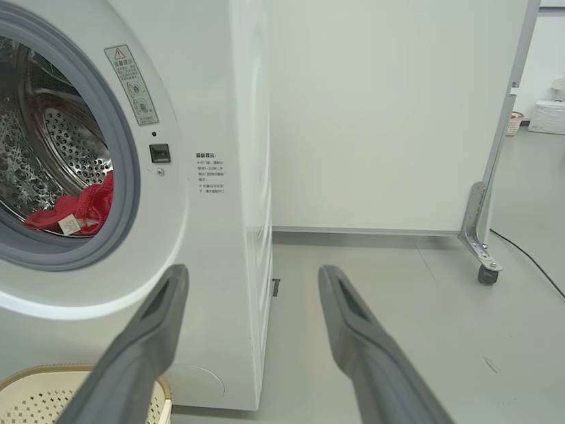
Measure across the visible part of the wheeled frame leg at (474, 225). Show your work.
Physical span ≈ 24.1 cm
Opposite edges: (469, 195), (486, 283)
Span in the image = √((486 - 469)² + (283 - 195)²) = 90 px
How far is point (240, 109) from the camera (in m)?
0.322
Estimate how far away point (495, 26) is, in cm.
68.7
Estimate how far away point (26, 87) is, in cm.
65.5
